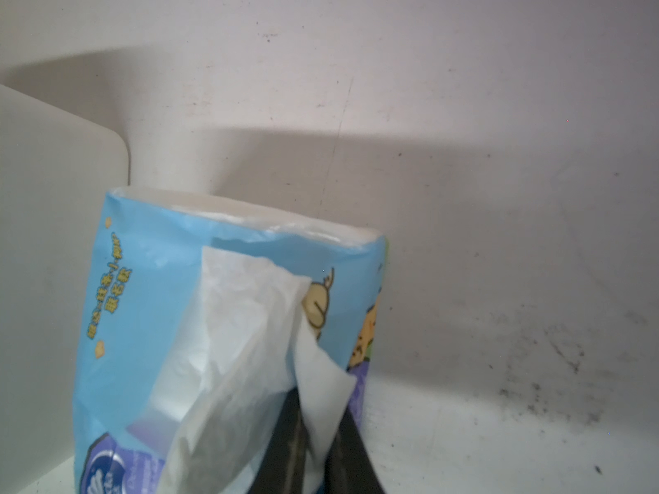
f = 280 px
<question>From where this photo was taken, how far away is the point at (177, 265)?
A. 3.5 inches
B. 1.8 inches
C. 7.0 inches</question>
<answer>A</answer>
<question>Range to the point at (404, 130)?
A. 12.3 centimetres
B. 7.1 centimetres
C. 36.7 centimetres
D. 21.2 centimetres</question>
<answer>A</answer>
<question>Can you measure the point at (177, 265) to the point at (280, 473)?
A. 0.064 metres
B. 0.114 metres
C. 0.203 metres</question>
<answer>A</answer>
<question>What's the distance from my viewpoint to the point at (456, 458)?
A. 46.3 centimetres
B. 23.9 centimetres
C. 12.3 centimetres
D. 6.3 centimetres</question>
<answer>C</answer>
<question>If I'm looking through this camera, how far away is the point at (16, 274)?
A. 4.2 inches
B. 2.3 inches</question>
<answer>A</answer>
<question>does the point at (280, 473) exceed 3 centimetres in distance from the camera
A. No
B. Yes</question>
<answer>B</answer>
